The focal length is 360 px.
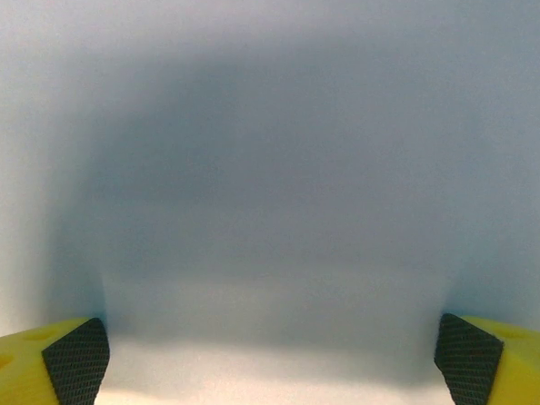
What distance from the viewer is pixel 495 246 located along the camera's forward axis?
0.293 ft

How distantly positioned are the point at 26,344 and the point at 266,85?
76 millimetres

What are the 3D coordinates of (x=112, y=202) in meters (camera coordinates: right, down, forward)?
(-0.039, 0.000, 0.088)

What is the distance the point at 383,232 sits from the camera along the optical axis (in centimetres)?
8.9

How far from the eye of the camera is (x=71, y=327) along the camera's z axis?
0.266 feet

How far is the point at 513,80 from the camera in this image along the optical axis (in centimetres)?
8.3

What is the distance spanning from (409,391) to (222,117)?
0.286 feet

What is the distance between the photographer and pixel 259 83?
0.274ft

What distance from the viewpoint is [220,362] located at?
94 mm

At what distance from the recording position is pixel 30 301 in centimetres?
9.2

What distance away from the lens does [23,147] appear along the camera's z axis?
86 millimetres

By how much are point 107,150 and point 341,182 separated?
57mm

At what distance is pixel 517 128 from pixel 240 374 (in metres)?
0.093

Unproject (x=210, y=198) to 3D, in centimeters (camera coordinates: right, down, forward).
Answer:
(-1.5, -0.1, 8.8)

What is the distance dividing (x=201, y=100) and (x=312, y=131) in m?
0.027

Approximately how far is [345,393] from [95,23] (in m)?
0.112

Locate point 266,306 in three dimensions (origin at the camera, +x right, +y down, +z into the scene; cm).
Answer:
(-0.1, 2.7, 9.2)

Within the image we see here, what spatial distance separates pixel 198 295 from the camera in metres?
0.091
